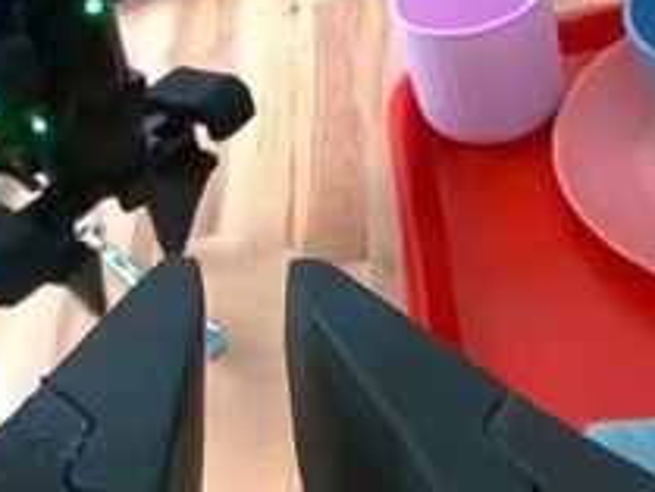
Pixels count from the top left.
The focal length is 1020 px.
Along the camera's viewing axis, the spot at pixel (x=170, y=249) is 599 mm out.
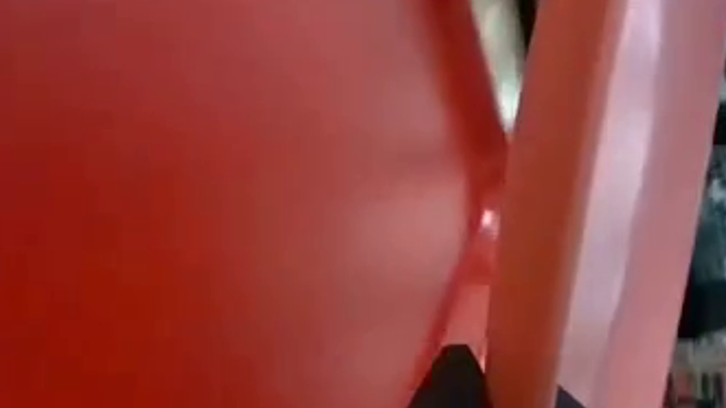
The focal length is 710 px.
Along the camera's viewing axis, the spot at pixel (x=474, y=163) is 502 mm out.
